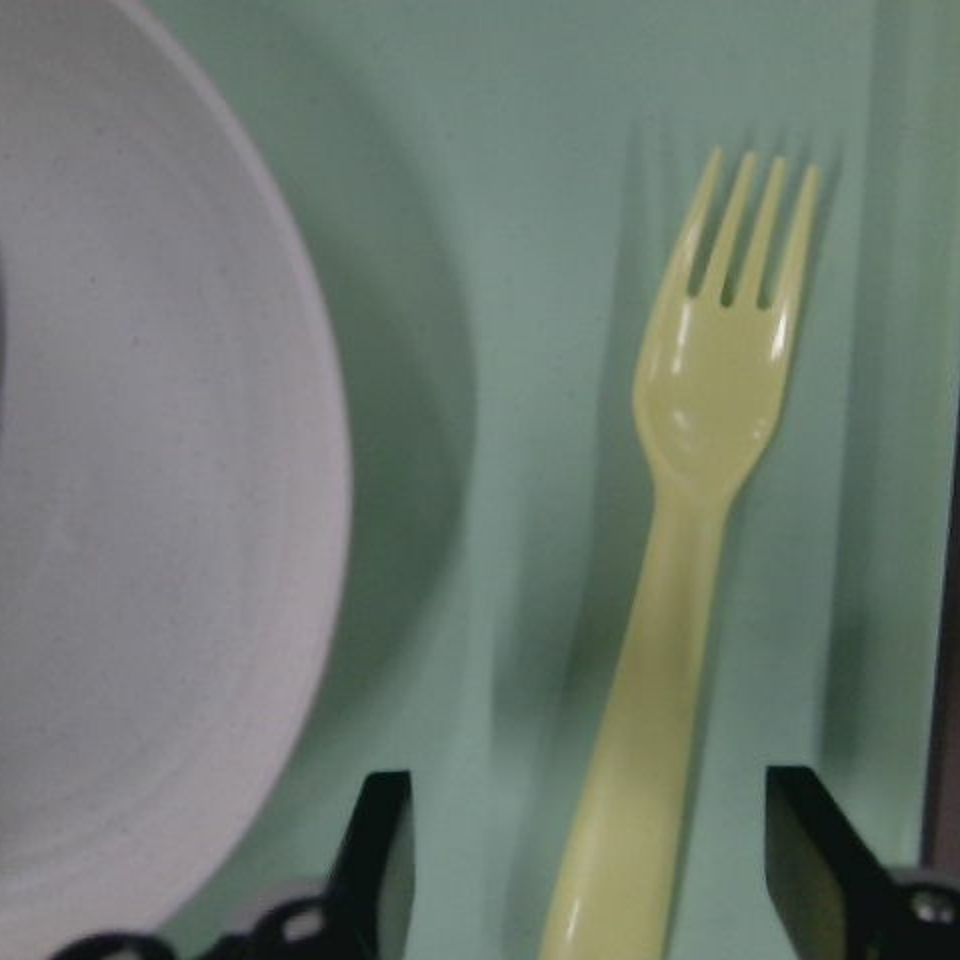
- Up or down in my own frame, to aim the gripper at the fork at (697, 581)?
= up
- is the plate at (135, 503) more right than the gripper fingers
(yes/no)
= No
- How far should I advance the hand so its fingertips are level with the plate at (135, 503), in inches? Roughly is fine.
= 1
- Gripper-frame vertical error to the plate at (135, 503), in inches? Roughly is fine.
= 2 up
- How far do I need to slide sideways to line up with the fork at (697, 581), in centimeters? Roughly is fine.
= 2 to the right
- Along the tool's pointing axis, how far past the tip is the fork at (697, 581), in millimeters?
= 10
